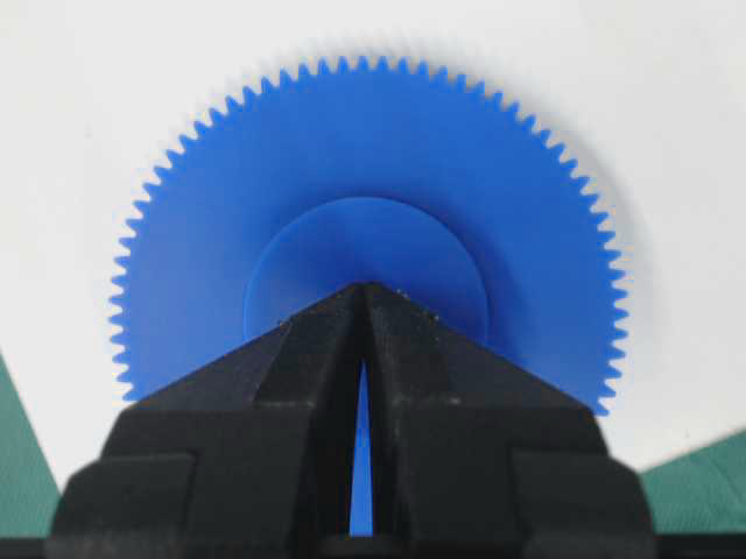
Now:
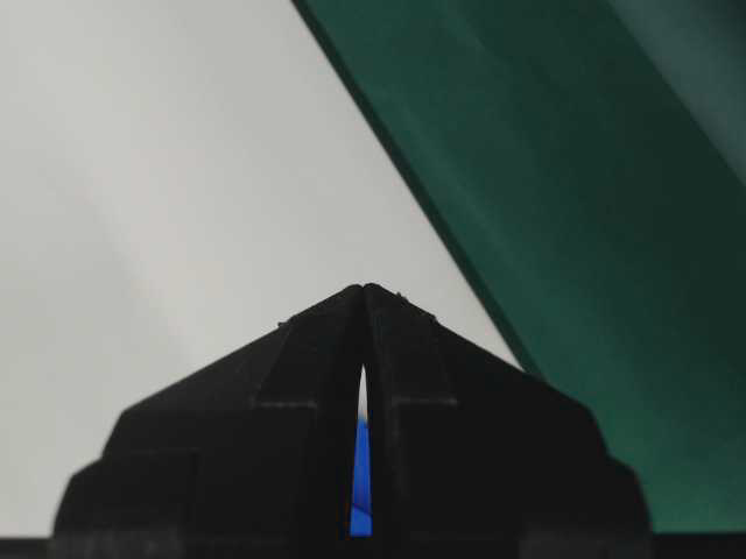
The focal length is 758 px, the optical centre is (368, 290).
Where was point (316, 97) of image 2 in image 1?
out of view
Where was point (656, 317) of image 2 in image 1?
out of view
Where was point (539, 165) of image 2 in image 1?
out of view
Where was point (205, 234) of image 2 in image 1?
out of view
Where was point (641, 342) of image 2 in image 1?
out of view
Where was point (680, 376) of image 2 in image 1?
out of view
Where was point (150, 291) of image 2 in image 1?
out of view
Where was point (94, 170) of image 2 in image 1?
out of view
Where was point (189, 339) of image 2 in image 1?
out of view
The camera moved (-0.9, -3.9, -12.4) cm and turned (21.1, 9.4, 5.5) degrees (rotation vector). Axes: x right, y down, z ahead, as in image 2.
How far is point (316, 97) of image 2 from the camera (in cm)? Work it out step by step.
Match in image 1: out of view, so can't triangulate
Depth by eye ≈ 36.7 cm
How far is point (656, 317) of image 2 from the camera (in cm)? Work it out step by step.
Match in image 1: out of view, so can't triangulate
Depth by eye ≈ 34.9 cm
